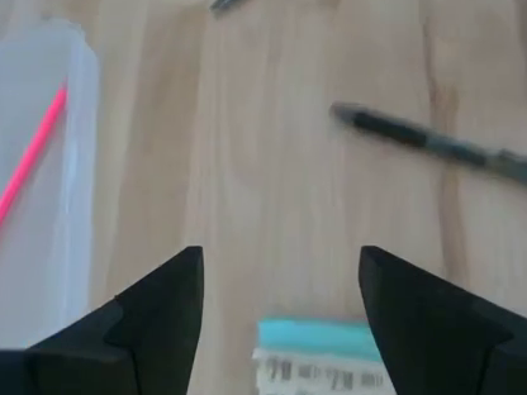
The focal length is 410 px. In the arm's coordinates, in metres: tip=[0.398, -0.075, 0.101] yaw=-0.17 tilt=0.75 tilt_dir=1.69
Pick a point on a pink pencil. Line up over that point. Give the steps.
Pink pencil: at (42, 136)
Where the gripper would land: (322, 307)
Error right in the image: about -0.188 m
Error up in the image: about 0.122 m
Image right, in the arm's axes = (cos(yaw), sin(yaw)) = (cos(-0.17), sin(-0.17)) = (0.986, -0.169)
Image up, in the arm's axes = (-sin(yaw), cos(yaw)) = (0.169, 0.986)
Move = error right * image right + error up * image up = -0.188 * (0.986, -0.169) + 0.122 * (0.169, 0.986) = (-0.165, 0.152) m
New position = tip + move = (0.398, -0.075) + (-0.165, 0.152) = (0.233, 0.077) m
Distance to move = sqrt((-0.165)^2 + 0.152^2) = 0.224 m
Lined up before moving (within 0.02 m)? 0.224 >= 0.02, so no
